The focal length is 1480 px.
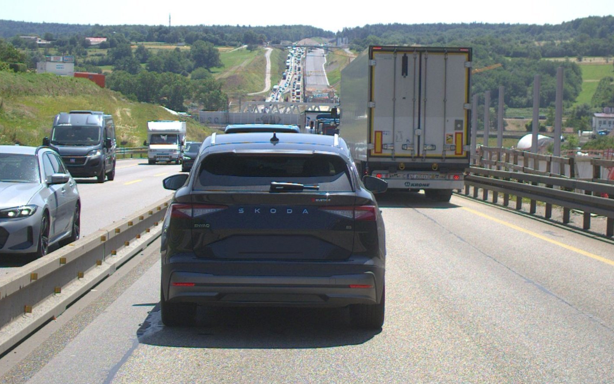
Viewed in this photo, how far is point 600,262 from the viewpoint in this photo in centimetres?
1978

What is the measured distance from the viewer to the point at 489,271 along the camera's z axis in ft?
59.9

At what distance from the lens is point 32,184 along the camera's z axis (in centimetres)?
1928

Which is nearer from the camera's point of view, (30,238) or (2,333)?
(2,333)

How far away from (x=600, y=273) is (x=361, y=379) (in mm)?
9109

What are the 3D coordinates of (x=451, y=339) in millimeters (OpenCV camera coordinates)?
(1152, 1165, 11796)

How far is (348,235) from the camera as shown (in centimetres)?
1093

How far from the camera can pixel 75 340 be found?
1153 centimetres

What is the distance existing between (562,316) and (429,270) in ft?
15.7

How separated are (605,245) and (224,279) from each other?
13571 mm

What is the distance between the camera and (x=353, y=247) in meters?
11.0

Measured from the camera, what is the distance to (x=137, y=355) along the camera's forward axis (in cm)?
1073

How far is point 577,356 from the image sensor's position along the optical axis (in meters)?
11.1

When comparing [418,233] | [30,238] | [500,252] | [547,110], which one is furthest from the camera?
[547,110]

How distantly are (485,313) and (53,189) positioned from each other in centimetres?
749

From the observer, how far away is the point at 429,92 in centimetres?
3679

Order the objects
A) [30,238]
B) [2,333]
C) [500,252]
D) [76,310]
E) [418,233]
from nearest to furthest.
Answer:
[2,333], [76,310], [30,238], [500,252], [418,233]

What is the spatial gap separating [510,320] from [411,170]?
23884 mm

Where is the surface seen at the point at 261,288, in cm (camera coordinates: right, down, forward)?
(-33, 70, 1088)

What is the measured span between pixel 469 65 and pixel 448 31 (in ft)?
3.24

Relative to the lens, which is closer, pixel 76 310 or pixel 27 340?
pixel 27 340

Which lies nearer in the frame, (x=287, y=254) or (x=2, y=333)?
(x=2, y=333)

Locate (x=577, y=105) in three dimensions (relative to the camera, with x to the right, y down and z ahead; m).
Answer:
(10.08, -3.20, 54.97)
